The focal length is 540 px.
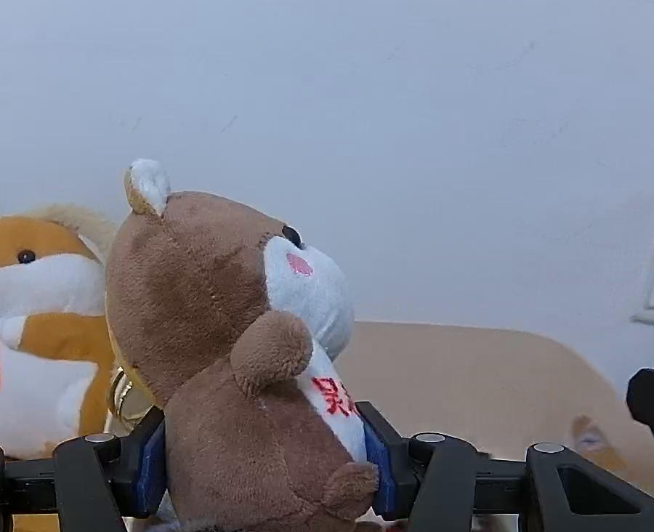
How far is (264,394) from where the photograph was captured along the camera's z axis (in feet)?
0.370

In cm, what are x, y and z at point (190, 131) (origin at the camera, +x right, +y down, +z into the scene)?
(-11.0, -11.1, 42.7)

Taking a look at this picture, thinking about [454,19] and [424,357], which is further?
[454,19]

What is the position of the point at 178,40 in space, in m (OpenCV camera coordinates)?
(-0.115, -0.182, 0.399)

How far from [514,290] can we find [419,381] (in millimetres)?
173

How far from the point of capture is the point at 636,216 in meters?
0.477

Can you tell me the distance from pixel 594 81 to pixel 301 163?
277 mm

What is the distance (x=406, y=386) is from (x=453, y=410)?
4.6cm

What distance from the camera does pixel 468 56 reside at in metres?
0.418

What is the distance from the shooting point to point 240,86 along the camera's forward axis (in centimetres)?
41.7

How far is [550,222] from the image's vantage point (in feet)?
1.556

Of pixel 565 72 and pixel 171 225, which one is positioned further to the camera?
pixel 565 72

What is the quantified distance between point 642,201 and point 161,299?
1.647 feet

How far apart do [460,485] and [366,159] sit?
380 mm

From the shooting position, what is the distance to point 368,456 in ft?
0.384

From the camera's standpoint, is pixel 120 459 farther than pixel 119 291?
No

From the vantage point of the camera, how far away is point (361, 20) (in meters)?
0.403

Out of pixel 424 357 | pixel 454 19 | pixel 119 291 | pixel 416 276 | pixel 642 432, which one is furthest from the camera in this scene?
pixel 416 276

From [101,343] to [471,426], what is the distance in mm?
277

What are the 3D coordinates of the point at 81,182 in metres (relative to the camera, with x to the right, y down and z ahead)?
(-0.211, -0.075, 0.434)

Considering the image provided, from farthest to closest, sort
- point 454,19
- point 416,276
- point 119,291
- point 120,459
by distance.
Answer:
point 416,276 > point 454,19 > point 119,291 > point 120,459

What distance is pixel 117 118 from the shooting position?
1.369 ft

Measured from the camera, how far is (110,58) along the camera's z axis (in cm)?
39.9
